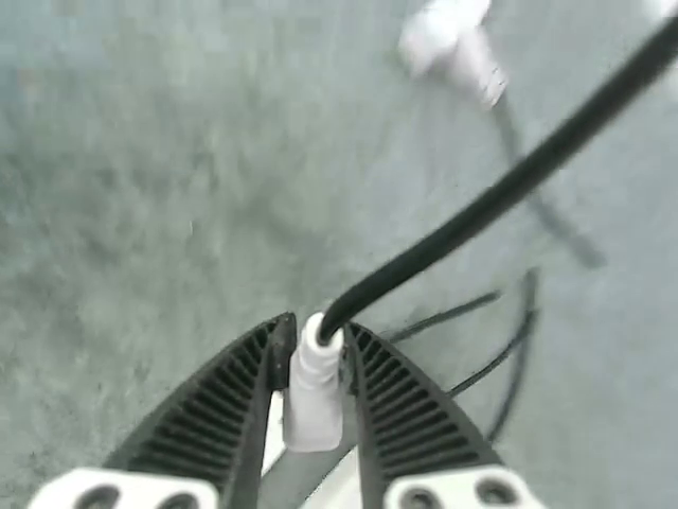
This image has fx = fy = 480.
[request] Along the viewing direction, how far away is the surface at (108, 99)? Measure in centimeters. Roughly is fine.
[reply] Estimated at 20 cm.
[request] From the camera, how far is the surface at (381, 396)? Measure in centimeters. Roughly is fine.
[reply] Depth: 10 cm.
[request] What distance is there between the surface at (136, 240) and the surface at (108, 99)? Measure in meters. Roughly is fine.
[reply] That's roughly 0.06 m.
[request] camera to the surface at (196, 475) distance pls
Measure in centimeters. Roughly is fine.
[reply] Approximately 8 cm.
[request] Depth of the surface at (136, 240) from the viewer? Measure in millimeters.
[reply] The camera is 196 mm from the surface at (136, 240).
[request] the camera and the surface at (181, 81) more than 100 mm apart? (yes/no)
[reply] yes
